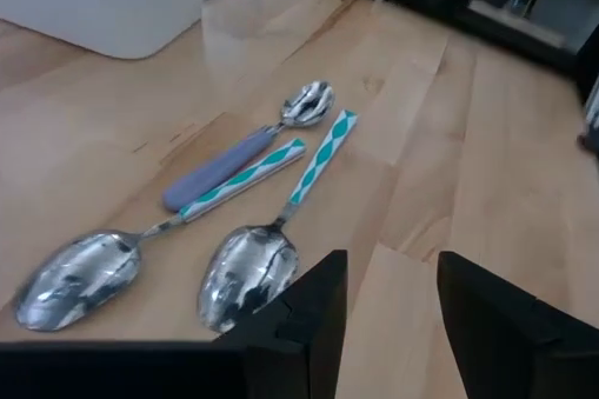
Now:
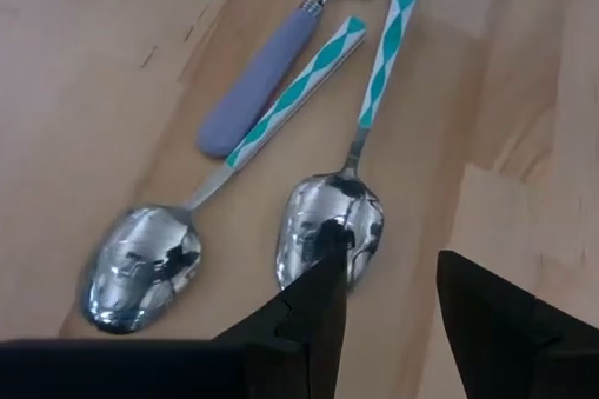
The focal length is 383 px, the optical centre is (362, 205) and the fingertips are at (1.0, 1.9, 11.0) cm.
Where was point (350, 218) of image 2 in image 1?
[272, 267]
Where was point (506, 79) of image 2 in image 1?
[413, 192]
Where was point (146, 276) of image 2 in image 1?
[83, 283]
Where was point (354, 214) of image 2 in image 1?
[276, 264]
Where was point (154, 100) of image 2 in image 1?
[136, 171]
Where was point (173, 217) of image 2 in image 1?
[124, 241]
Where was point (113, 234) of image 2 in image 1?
[61, 253]
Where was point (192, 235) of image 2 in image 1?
[136, 257]
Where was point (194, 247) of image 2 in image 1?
[134, 267]
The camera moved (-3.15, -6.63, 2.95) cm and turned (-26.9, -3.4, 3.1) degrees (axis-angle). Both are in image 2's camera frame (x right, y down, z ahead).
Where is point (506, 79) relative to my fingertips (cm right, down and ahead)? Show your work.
Match in image 1: (413, 192)
Lens distortion: small
Without the rotation = (413, 192) rotated by (26.9, 3.4, -3.1) degrees = (440, -11)
Parallax in y = -11 - 79 = -90 px
Pixels from centre = -11 - 205 = -216 px
Depth = (focal length * move down - pixels from centre * move ahead) / parallax = (383 * (-6.63) - (-216) * 2.95) / (-90) = (-2539.29 - (-637.2)) / (-90) = -1902.09 / (-90) = 21.1 cm
Right of the camera = (x - centre x) * depth / focal length = (506 - 362) * 21.1 / 383 = 7.9 cm
Down from the camera = (y - centre y) * depth / focal length = (79 - 205) * 21.1 / 383 = -6.9 cm
From the fingertips = (right, down, depth) - fingertips = (7.9, -6.9, 21.1) - (1.0, 1.9, 11.0) = (6.9, -8.8, 10.1) cm
Between the fingers? no
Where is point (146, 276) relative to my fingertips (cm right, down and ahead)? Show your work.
Match in image 1: (83, 283)
Lens distortion: small
Without the rotation = (83, 283) rotated by (26.9, 3.4, -3.1) degrees = (114, 114)
Parallax in y = 114 - 276 = -162 px
Pixels from centre = 114 - 205 = -91 px
Depth = (focal length * move down - pixels from centre * move ahead) / parallax = (383 * (-6.63) - (-91) * 2.95) / (-162) = (-2539.29 - (-268.45)) / (-162) = -2270.84 / (-162) = 14.0 cm
Right of the camera = (x - centre x) * depth / focal length = (146 - 362) * 14.0 / 383 = -7.9 cm
Down from the camera = (y - centre y) * depth / focal length = (276 - 205) * 14.0 / 383 = 2.6 cm
From the fingertips = (right, down, depth) - fingertips = (-7.9, 2.6, 14.0) - (1.0, 1.9, 11.0) = (-8.9, 0.7, 3.0) cm
Between the fingers? no
